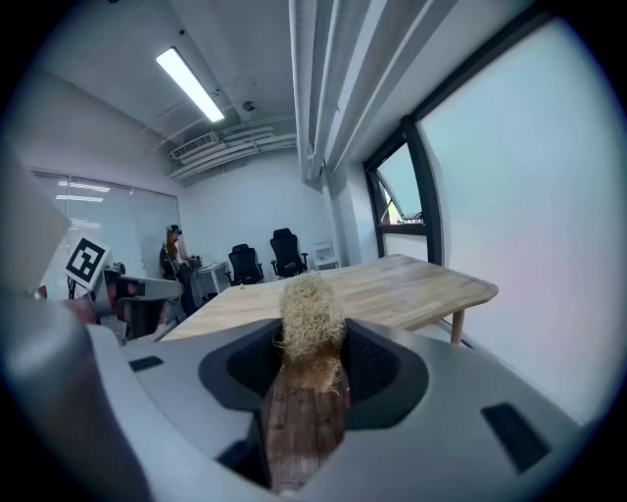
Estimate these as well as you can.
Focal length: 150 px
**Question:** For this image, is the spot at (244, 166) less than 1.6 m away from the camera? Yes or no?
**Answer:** No

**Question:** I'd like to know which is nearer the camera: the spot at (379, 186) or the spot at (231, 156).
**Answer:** spot at (379, 186)

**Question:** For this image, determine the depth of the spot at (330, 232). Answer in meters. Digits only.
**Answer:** 2.74

